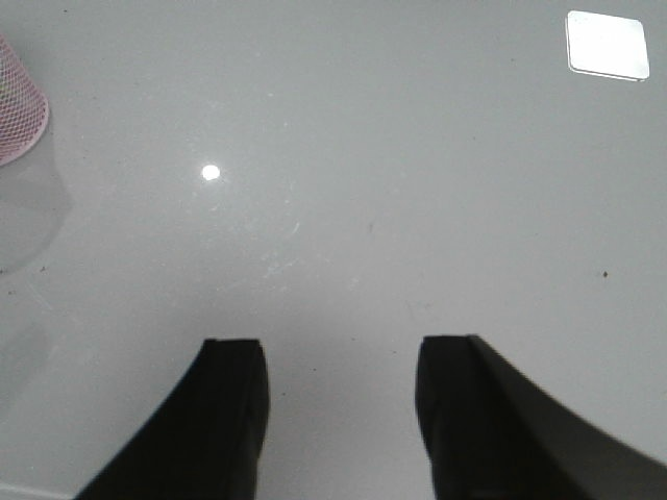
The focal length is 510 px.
Of pixel (595, 204) and pixel (202, 409), which is a longer way from the camera?
=> Pixel (595, 204) sits farther back.
As seen in the photo, which lies farther from the camera: pixel (390, 277) or pixel (302, 25)?
=> Pixel (302, 25) is the more distant one.
how far between pixel (207, 231) and pixel (390, 277)
Report lengths in centimetres.
=> Looks like 11.8 cm.
Which of pixel (315, 464) and pixel (207, 231) is at the greater distance from the camera?
=> Pixel (207, 231), by depth.
Say the depth of pixel (236, 355). Report lengths in centimetres.
=> It's about 10.2 cm away.
Estimate the real-world distance between pixel (302, 25) and pixel (595, 204). Report lengths in centimetres.
=> Just about 25.3 cm.
